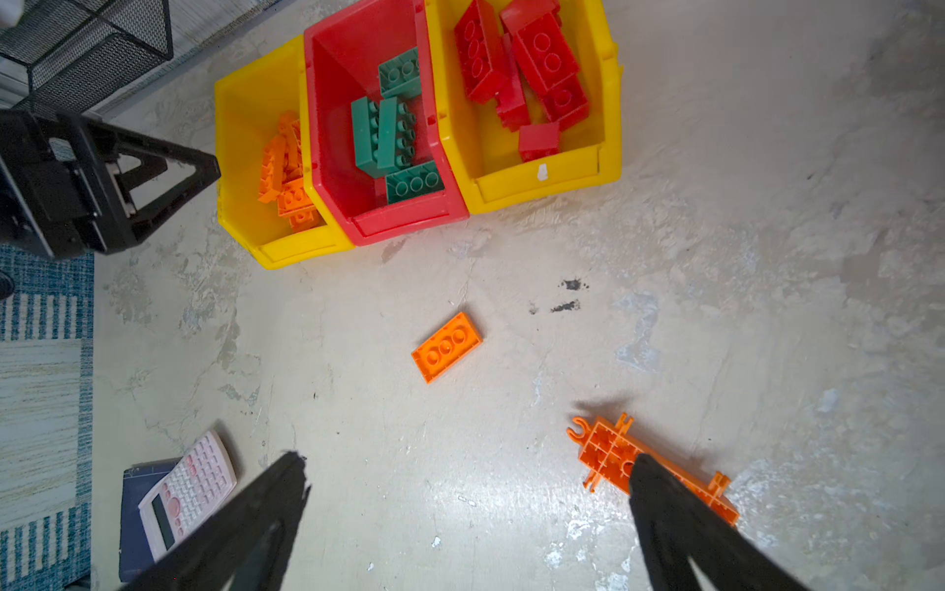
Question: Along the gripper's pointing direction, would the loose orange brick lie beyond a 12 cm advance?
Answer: Yes

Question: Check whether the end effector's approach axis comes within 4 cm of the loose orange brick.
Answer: No

